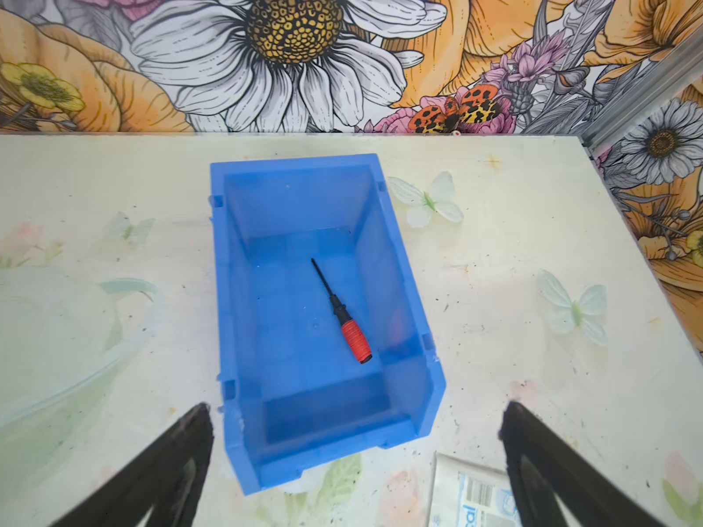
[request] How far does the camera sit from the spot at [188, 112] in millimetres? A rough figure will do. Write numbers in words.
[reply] three hundred ninety-two millimetres
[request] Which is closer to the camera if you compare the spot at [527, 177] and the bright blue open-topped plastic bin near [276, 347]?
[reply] the bright blue open-topped plastic bin near [276, 347]
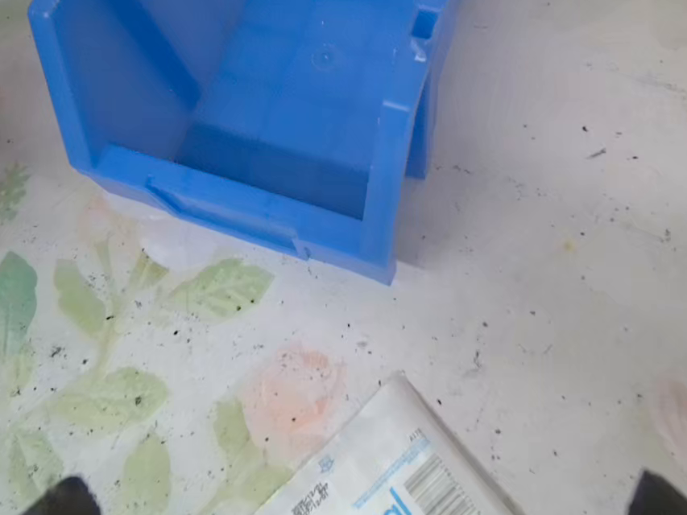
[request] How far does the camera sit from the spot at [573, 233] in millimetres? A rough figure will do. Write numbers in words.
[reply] two hundred sixty-five millimetres
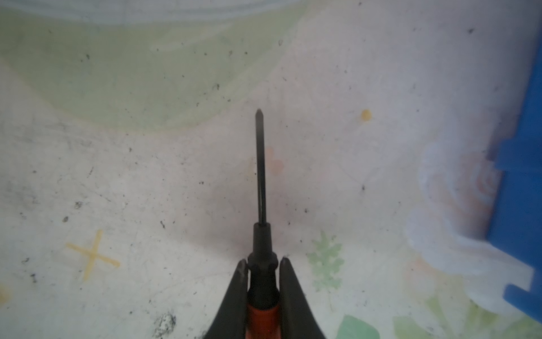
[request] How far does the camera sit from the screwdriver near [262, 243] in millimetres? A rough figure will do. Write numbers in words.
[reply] eighty-six millimetres
